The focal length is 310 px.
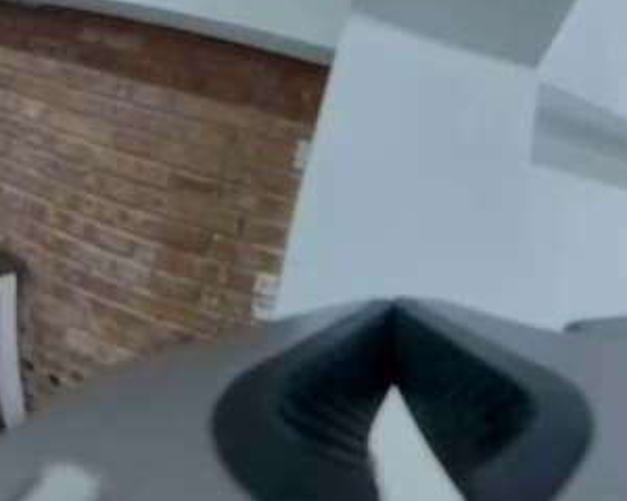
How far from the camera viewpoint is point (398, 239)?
0.519m

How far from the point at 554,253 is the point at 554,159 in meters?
0.260

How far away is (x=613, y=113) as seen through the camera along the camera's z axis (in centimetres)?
49.1

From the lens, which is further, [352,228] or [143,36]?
[143,36]

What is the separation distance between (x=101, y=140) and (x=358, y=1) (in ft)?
2.185

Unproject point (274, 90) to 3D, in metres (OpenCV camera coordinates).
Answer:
(-0.099, -0.347, 0.648)

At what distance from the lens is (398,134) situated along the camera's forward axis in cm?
48.3

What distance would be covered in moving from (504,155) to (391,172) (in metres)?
0.219

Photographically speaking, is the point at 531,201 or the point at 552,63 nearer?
the point at 552,63

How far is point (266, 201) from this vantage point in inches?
27.61

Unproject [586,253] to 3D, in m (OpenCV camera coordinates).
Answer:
(0.756, 0.064, 0.713)

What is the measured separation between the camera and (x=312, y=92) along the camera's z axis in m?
0.646

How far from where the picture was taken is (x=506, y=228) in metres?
0.510

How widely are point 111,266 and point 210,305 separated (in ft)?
0.832

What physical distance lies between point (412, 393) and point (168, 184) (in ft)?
2.347

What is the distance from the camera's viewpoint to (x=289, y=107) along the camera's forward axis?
2.151 feet

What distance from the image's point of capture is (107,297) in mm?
758

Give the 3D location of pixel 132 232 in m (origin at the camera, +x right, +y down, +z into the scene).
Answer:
(-0.417, -0.021, 0.724)

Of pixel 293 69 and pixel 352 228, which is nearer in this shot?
pixel 352 228

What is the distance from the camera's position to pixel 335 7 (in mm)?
483

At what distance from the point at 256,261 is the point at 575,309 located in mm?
875
